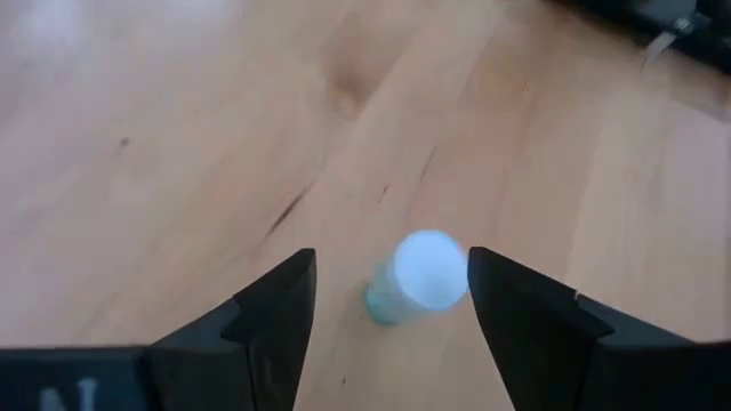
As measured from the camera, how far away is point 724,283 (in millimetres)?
215

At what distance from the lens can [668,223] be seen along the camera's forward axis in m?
0.227

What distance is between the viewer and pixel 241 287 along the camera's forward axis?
6.68 inches

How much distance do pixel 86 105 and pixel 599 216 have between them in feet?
0.975

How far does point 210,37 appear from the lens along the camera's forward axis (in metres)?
0.229

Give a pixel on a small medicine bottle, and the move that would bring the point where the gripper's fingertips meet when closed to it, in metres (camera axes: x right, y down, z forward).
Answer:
[417, 280], offset (0.006, 0.007, 0.013)

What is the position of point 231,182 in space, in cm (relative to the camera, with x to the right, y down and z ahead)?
(-6.9, -1.0, 19.1)

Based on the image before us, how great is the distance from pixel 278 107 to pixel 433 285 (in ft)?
0.473

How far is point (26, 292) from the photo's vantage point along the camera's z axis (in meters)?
0.154

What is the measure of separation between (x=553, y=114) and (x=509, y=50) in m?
0.060

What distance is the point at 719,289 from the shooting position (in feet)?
0.698

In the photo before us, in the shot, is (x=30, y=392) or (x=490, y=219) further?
(x=490, y=219)

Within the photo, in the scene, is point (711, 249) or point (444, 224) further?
point (711, 249)

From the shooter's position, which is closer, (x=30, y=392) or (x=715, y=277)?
(x=30, y=392)

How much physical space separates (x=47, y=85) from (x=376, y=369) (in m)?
0.226

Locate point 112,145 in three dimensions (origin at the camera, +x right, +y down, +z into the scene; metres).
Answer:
(-0.130, -0.029, 0.188)

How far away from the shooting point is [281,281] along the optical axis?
0.081 m

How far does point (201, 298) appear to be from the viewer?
0.165 metres
